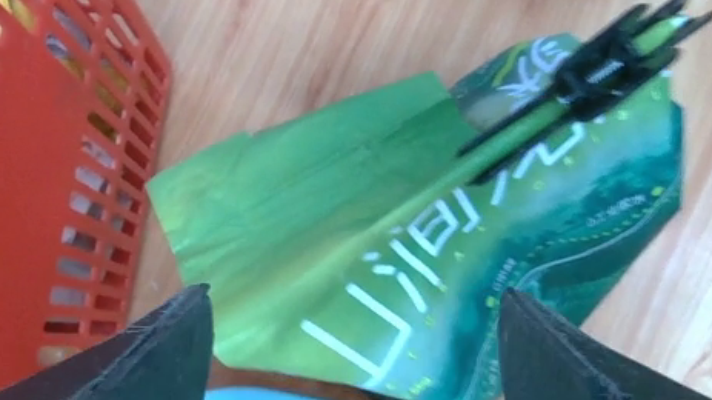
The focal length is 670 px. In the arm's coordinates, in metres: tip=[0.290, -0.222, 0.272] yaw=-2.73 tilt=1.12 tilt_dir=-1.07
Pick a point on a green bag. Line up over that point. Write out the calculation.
Green bag: pixel (359, 256)
Going straight down, the gripper lands at: (399, 328)
Gap right in the picture ≈ -0.011 m
Gap up in the picture ≈ 0.022 m
Picture right, in the arm's axes = (cos(yaw), sin(yaw)) = (cos(-2.73), sin(-2.73)) = (-0.916, -0.400)
Picture up, in the arm's axes = (-sin(yaw), cos(yaw)) = (0.400, -0.916)
Move = gap right × picture right + gap up × picture up = -0.011 × (-0.916, -0.400) + 0.022 × (0.400, -0.916) = (0.019, -0.016) m
New position = tip + move = (0.290, -0.222) + (0.019, -0.016) = (0.309, -0.238) m
Length of the move = √(0.019² + (-0.016)²) = 0.025 m
Lined up to begin with (within 0.02 m)? 0.025 ≥ 0.02, so no
